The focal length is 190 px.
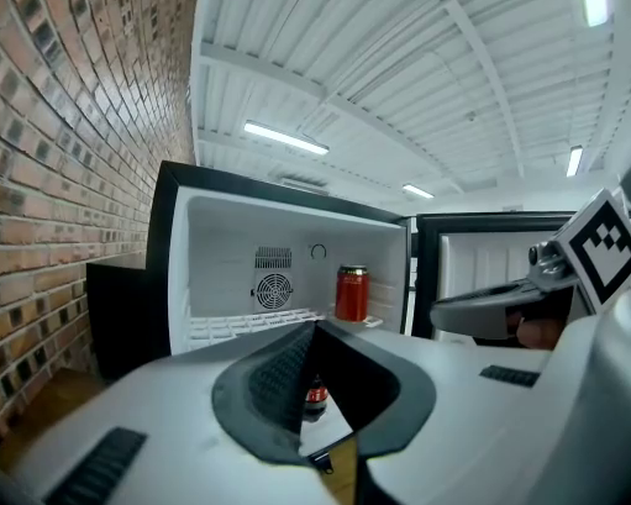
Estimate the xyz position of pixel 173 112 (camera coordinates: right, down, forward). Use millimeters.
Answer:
(-988, -934, 868)

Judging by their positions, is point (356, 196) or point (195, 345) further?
point (356, 196)

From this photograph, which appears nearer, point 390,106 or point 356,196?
point 390,106

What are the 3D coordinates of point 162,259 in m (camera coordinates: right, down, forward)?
(-0.133, 0.010, 0.136)

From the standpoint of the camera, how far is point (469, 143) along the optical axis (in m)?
1.961

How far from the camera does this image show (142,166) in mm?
703

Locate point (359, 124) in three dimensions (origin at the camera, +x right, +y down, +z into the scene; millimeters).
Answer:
(529, -1467, 1814)

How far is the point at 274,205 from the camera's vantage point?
19.3 cm

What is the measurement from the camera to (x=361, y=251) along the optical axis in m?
0.427

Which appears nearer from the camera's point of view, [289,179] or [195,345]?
[195,345]

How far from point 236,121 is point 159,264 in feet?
8.777

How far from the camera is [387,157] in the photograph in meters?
2.660

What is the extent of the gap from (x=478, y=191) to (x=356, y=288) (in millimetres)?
4883

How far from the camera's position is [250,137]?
2368 millimetres

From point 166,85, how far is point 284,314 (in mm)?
1286

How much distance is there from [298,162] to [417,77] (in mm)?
2185

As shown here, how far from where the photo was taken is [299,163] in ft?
9.618

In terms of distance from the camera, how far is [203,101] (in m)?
1.532

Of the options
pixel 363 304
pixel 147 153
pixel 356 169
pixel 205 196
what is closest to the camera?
pixel 205 196

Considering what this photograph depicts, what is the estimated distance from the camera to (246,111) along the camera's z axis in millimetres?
1780

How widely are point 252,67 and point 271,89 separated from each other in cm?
36.0

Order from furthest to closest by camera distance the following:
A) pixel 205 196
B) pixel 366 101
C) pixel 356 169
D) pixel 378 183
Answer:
pixel 378 183 > pixel 356 169 > pixel 366 101 > pixel 205 196

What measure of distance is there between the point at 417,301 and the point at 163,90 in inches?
55.42
